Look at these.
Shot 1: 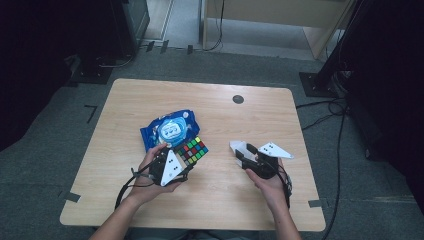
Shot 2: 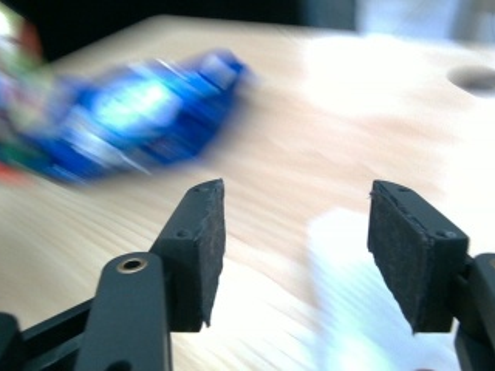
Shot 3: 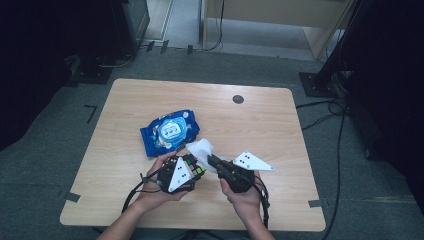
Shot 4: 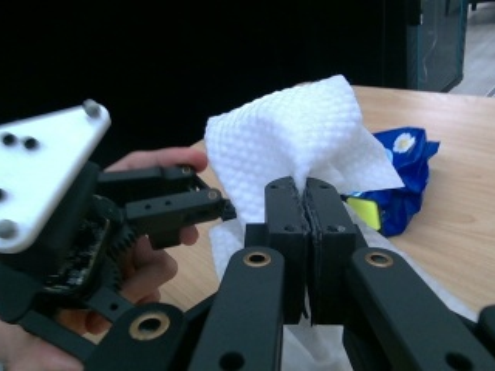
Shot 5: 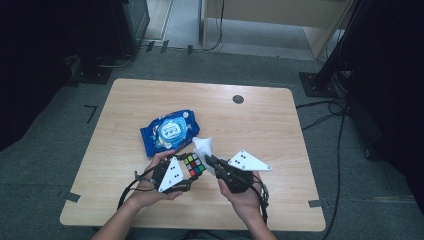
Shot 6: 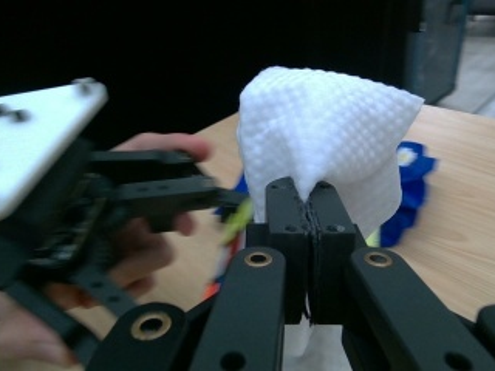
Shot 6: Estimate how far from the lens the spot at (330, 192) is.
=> 0.09 metres.
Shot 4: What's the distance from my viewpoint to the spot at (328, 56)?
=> 1.42 metres.
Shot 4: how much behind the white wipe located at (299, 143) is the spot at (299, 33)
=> 1.34 metres.
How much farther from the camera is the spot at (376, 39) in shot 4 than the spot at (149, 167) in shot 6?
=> 1.09 metres.
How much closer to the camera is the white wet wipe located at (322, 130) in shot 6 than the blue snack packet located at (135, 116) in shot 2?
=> 0.21 metres.
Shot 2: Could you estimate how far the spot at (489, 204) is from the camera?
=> 0.20 metres.
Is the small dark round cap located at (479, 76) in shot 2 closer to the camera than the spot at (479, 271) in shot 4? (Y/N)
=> N.
